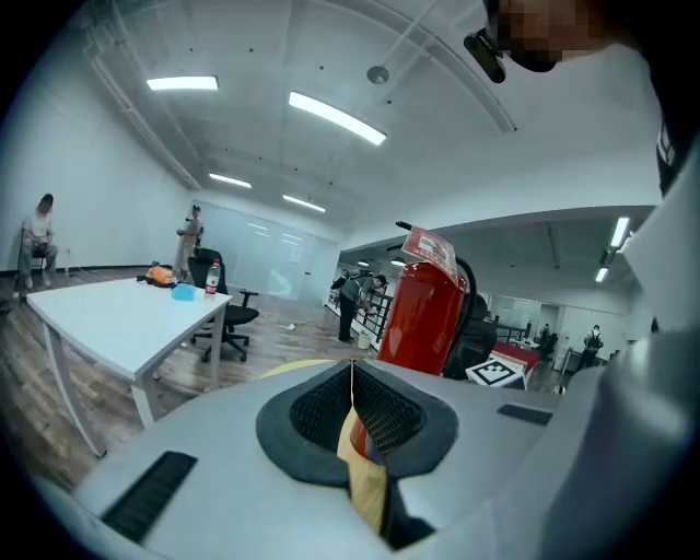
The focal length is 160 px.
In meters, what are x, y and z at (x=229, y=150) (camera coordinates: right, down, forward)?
(-3.366, -3.581, 3.248)

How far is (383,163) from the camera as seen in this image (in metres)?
3.131

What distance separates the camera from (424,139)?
2177 mm

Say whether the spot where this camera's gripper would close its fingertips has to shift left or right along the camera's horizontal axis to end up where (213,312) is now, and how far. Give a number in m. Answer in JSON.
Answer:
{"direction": "left", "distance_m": 0.689}

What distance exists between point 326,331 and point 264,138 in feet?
15.059

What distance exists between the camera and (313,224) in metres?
5.395

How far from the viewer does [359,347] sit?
279.8cm

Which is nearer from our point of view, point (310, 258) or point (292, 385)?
point (292, 385)

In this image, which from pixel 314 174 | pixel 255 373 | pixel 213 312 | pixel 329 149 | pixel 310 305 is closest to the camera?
pixel 213 312

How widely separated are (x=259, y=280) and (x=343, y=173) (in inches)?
156.75

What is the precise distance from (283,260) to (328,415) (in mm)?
5456

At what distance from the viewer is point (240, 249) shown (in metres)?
4.561

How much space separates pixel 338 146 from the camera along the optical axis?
2917mm

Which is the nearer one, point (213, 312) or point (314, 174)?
point (213, 312)

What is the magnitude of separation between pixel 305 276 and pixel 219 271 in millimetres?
4569

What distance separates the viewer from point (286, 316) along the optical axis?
3.423m

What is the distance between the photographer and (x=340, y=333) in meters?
2.918

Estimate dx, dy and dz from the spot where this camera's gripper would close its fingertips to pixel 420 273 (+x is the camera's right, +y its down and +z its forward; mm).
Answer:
(109, -62, 155)

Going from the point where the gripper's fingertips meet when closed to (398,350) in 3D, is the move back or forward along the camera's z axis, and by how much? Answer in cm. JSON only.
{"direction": "forward", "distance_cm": 15.5}

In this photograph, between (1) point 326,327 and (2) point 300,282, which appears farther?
(2) point 300,282

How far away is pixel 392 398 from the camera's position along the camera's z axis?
73 millimetres

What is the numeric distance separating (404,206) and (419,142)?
1246 millimetres

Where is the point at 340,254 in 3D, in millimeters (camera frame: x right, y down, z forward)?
(-368, -919, 5976)

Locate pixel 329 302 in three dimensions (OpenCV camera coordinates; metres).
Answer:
(-0.718, 0.790, 5.578)

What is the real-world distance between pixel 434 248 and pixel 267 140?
4.677 meters

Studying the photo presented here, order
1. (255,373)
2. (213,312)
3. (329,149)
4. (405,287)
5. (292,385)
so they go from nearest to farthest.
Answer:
(292,385), (405,287), (213,312), (255,373), (329,149)

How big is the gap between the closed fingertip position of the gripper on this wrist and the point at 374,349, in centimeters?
299.3
